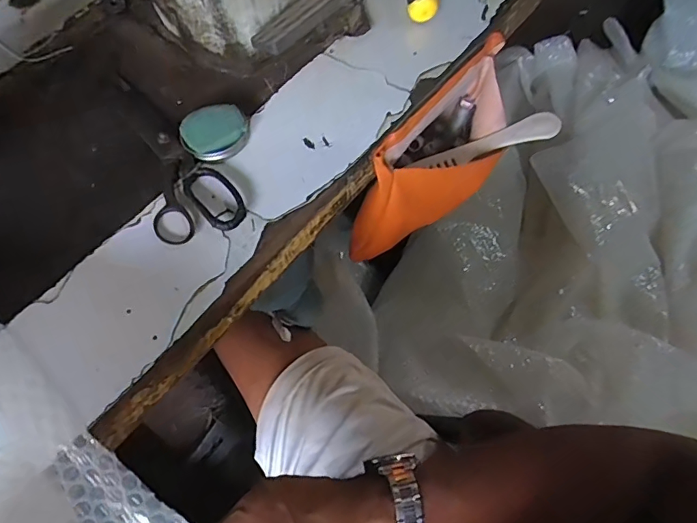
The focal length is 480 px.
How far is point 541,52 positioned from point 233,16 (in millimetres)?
878

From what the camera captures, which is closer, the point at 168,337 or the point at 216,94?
the point at 168,337

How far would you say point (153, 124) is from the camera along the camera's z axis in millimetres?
404

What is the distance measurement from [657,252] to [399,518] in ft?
2.561

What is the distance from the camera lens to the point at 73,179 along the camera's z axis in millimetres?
385

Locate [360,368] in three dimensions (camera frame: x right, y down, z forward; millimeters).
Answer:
(14, 122, 546)

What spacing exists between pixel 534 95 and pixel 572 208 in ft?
1.304

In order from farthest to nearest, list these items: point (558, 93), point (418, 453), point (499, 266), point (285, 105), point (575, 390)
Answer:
point (558, 93) > point (499, 266) > point (575, 390) > point (418, 453) > point (285, 105)

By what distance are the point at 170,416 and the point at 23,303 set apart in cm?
75.4

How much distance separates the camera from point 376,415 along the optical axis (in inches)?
19.75

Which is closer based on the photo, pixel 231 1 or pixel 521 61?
pixel 231 1

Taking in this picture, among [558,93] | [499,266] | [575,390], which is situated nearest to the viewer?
[575,390]

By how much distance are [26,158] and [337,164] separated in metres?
0.255

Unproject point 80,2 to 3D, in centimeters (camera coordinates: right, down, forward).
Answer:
(-25.5, -24.7, 45.4)

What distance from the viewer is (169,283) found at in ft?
1.144

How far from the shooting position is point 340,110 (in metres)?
0.420

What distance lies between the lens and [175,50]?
444 millimetres

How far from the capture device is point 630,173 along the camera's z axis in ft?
3.304

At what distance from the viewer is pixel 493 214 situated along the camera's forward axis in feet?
3.075

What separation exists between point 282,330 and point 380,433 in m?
0.147

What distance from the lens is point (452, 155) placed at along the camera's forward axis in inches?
19.44

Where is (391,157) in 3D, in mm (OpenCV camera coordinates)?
(39, -95, 437)

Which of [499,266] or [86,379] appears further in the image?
[499,266]
